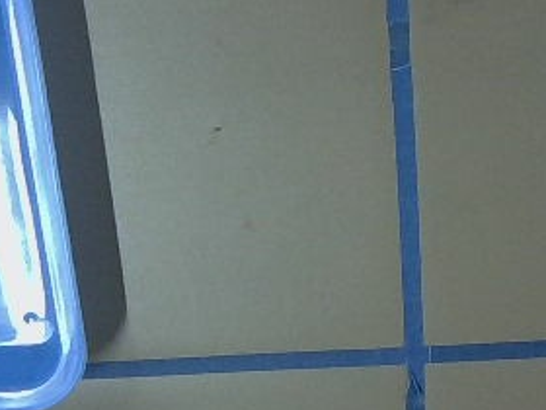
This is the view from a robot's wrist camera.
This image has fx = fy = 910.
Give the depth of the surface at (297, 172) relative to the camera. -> 463mm
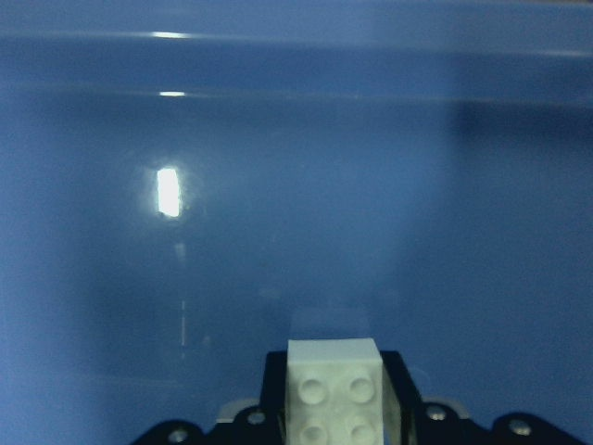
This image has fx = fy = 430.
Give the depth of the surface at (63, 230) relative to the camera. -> 161mm
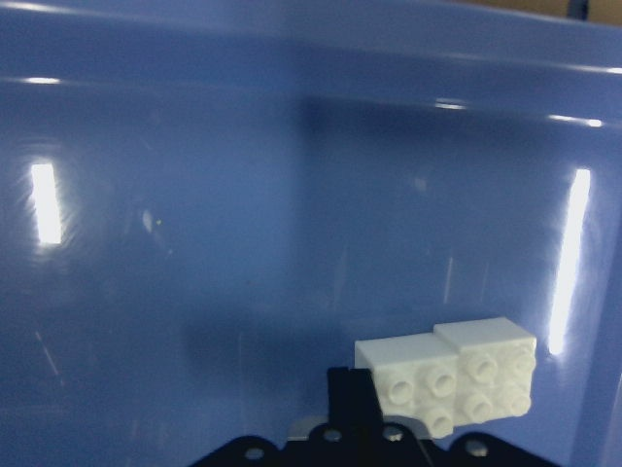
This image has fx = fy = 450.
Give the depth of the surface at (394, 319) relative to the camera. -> 169mm
